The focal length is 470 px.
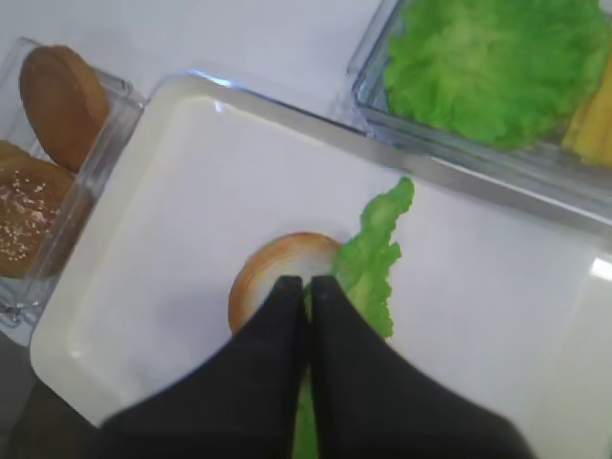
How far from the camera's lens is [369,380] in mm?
69

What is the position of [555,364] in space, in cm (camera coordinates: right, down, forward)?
(13.0, 7.9, 24.8)

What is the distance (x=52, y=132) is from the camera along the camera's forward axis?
1.222 ft

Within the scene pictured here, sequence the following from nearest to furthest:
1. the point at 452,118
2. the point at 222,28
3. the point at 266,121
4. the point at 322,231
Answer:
1. the point at 452,118
2. the point at 322,231
3. the point at 266,121
4. the point at 222,28

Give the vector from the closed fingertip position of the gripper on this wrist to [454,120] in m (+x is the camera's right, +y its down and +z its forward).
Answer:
(0.077, -0.075, 0.123)

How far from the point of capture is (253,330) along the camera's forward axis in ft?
0.29

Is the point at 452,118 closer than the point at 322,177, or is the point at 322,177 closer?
the point at 452,118

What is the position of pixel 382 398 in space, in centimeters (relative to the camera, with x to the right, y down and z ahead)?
(1.0, 2.5, 6.3)

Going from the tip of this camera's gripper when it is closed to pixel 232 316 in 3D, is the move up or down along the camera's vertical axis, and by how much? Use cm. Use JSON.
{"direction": "down", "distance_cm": 4.0}

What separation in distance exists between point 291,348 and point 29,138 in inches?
17.25

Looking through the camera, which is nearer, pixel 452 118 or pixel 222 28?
pixel 452 118

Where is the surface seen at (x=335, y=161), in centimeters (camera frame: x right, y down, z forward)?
(1.8, -3.7, 31.8)

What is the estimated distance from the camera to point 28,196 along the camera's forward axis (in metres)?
0.35

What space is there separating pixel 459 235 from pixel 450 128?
0.07 metres

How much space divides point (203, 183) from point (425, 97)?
0.591 ft

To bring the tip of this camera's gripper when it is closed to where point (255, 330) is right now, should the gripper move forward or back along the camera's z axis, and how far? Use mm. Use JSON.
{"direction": "back", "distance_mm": 35}

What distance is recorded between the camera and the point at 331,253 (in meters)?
0.29

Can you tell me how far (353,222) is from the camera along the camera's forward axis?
0.999 ft

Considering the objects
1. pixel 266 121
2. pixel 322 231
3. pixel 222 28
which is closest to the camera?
pixel 322 231

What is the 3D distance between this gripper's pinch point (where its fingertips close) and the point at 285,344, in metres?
0.04

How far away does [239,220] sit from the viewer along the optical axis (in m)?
0.34

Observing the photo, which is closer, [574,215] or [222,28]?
[574,215]

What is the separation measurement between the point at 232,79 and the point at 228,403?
332mm

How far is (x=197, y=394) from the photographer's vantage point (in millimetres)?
64

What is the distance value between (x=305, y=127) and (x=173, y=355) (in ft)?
0.61

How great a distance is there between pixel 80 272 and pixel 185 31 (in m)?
0.21

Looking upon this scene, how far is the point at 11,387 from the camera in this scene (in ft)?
4.59
